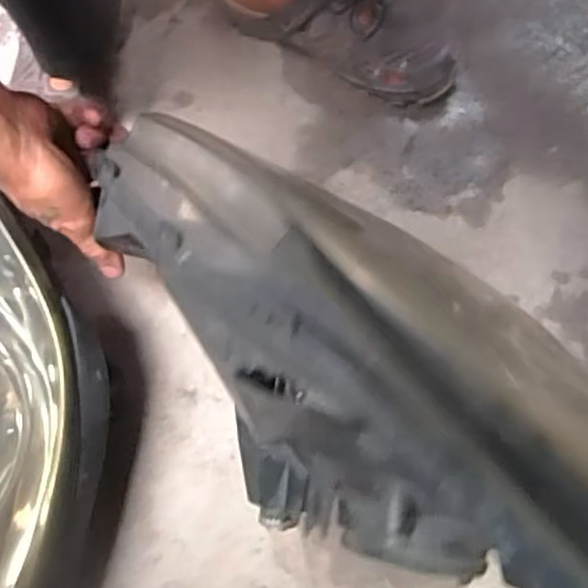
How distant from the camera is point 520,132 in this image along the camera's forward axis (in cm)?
61.5

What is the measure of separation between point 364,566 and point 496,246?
28.6cm

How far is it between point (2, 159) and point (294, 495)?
0.867ft

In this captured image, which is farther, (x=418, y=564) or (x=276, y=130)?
(x=276, y=130)

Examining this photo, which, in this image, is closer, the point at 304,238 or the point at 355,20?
the point at 304,238

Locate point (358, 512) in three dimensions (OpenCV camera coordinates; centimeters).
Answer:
(3.6, 12.0, 37.3)

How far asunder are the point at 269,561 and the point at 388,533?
202mm

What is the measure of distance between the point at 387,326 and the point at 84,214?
241 mm

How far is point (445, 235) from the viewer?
591mm

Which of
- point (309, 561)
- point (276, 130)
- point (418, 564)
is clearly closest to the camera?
point (418, 564)

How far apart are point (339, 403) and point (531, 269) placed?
0.328 meters

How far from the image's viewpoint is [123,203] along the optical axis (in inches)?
16.72

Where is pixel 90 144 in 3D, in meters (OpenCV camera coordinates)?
(-0.139, -0.102, 0.462)

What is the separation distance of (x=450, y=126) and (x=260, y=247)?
1.152ft

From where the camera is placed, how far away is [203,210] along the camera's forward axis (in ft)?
1.231

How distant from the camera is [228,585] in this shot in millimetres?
511

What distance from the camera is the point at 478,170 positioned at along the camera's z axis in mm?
604

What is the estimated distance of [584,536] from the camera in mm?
300

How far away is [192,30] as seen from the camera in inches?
26.86

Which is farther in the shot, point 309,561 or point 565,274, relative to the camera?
point 565,274

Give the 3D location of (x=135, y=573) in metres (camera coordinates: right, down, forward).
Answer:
(-0.119, 0.211, 0.518)

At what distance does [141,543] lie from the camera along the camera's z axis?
20.69 inches

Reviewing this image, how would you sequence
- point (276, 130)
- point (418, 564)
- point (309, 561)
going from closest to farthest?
point (418, 564) < point (309, 561) < point (276, 130)
